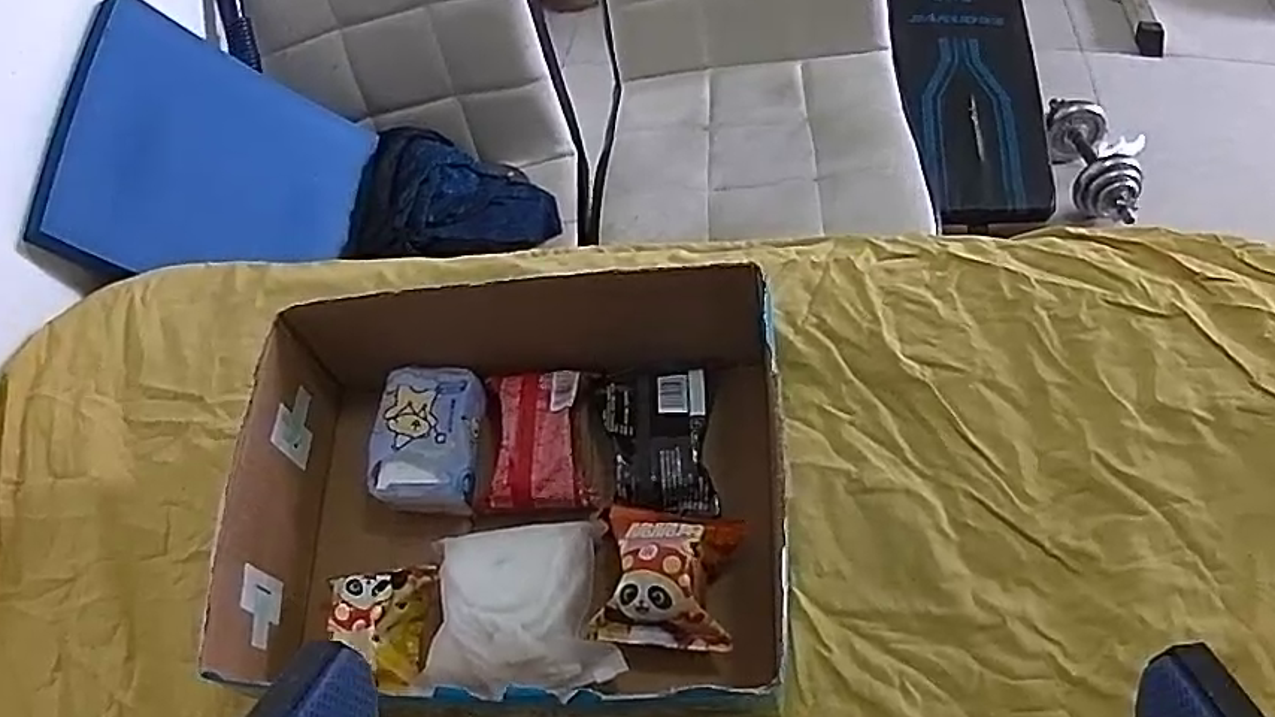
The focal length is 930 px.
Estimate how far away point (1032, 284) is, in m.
0.616
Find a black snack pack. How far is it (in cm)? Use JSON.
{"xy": [656, 414], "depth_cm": 56.7}
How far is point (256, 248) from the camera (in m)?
0.894
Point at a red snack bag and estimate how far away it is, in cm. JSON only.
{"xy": [539, 475], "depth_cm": 55.0}
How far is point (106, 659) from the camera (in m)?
0.528
